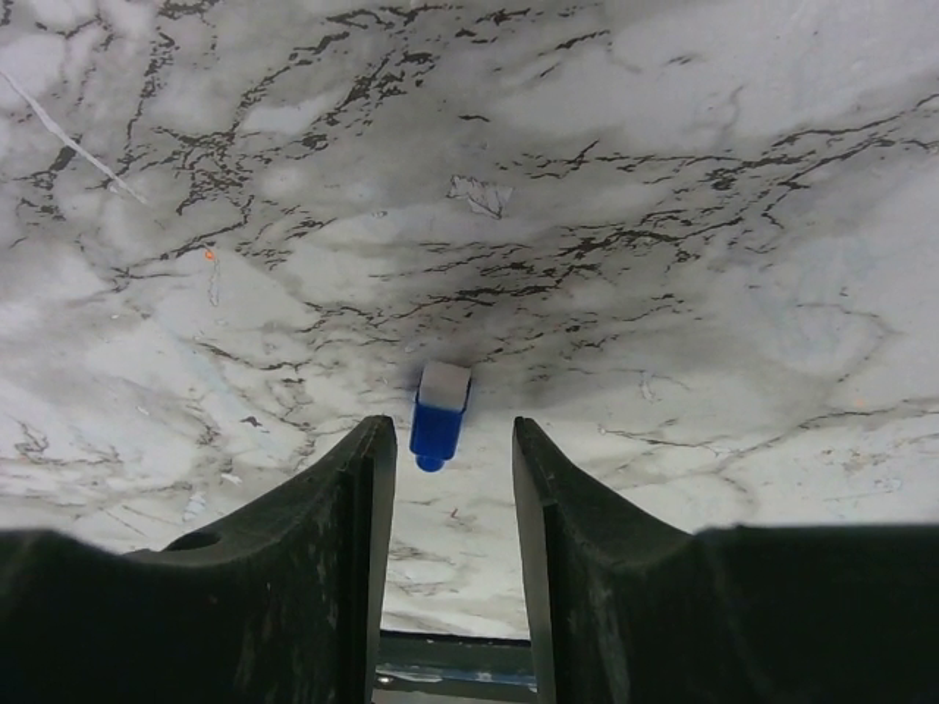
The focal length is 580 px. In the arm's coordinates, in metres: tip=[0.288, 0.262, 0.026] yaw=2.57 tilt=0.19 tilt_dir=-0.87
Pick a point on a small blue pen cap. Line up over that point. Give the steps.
Small blue pen cap: pixel (439, 415)
Spot straight below the gripper: (453, 423)
Error right in the image ≈ -0.004 m
Error up in the image ≈ 0.002 m
Image right, in the arm's axes = (cos(yaw), sin(yaw)) = (cos(2.57), sin(2.57)) = (-0.841, 0.541)
Image up, in the arm's axes = (-sin(yaw), cos(yaw)) = (-0.541, -0.841)
Move = error right · image right + error up · image up = -0.004 · (-0.841, 0.541) + 0.002 · (-0.541, -0.841) = (0.002, -0.004) m
Goal = tip + move = (0.288, 0.262) + (0.002, -0.004) = (0.290, 0.258) m
Length of the move = √(0.002² + (-0.004)²) = 0.004 m
Lined up already (within 0.02 m)? 0.004 < 0.02, so yes
